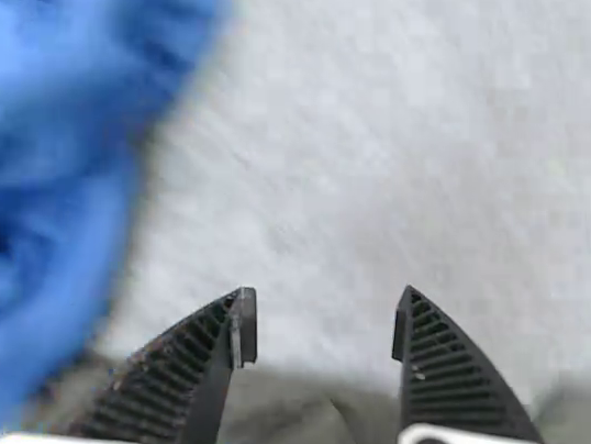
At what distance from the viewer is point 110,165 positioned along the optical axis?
19.5cm

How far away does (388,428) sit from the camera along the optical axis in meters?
0.234

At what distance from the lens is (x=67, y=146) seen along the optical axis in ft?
0.597

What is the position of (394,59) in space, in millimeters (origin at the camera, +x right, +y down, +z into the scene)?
(45, -73, 227)

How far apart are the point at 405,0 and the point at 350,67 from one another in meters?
0.041

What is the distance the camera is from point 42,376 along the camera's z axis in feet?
0.638

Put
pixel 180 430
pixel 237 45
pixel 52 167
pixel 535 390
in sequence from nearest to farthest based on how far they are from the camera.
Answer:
pixel 180 430
pixel 52 167
pixel 237 45
pixel 535 390

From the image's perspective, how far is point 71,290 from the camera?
19.0 centimetres

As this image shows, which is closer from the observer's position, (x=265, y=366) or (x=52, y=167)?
(x=52, y=167)

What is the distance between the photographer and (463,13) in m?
0.233

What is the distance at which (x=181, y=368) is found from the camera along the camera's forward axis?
3.75 inches

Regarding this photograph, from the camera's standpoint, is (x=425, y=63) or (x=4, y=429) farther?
(x=425, y=63)

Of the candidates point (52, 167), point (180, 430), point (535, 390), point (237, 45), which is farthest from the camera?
point (535, 390)

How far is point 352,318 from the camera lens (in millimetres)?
227

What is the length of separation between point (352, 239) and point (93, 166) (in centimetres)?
11.3

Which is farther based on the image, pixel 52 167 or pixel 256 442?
pixel 256 442

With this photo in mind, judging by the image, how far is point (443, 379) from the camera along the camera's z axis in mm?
93

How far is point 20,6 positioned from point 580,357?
11.46 inches

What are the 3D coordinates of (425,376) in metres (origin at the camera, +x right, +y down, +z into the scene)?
(0.024, 0.028, 0.094)

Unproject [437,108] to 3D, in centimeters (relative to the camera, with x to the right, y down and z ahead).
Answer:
(6.5, -5.2, 23.2)

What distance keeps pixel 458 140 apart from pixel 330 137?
0.062 m

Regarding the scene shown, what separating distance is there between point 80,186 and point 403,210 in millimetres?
139
